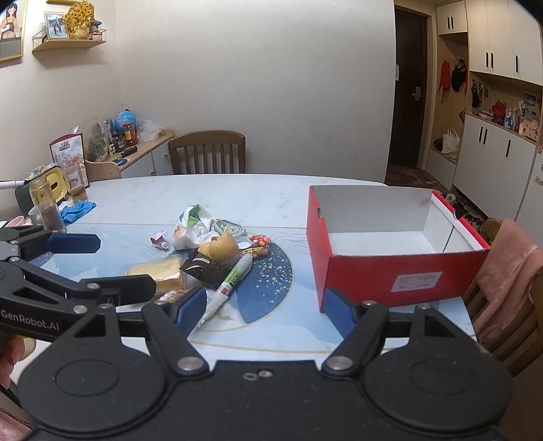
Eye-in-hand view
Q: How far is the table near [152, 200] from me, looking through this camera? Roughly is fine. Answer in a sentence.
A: The table near [152, 200] sits 68 cm from the camera.
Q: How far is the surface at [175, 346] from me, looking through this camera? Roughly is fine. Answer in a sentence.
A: The surface at [175, 346] sits 6 cm from the camera.
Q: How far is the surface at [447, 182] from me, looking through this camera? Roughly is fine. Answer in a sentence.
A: The surface at [447, 182] sits 226 cm from the camera.
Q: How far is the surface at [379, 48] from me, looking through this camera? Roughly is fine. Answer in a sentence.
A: The surface at [379, 48] sits 100 cm from the camera.
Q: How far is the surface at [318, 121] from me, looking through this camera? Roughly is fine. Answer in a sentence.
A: The surface at [318, 121] sits 129 cm from the camera.
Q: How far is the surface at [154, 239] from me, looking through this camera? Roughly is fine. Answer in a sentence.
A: The surface at [154, 239] sits 47 cm from the camera.
